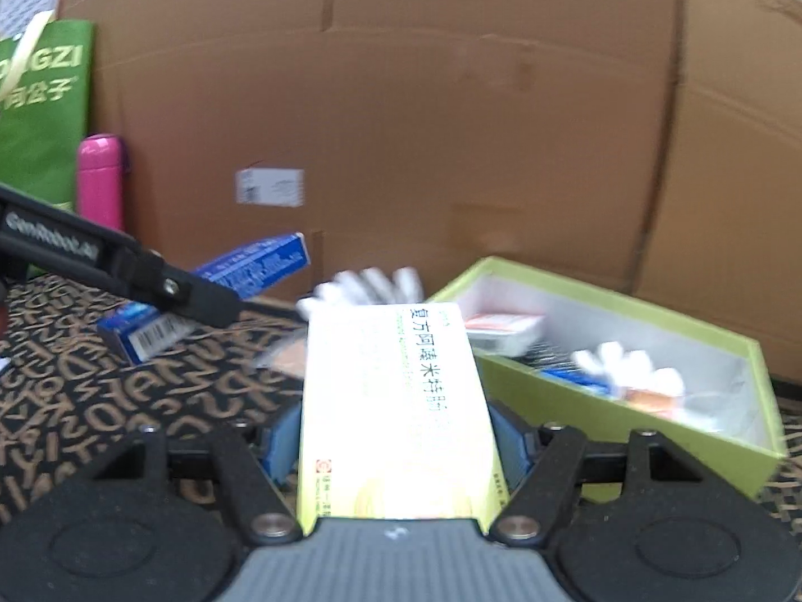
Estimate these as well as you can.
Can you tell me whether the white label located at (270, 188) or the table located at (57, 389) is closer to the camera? The table is nearer the lens.
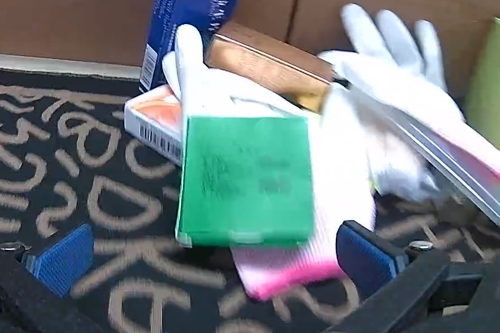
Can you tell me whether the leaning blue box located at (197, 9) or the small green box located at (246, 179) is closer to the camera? The small green box is nearer the lens.
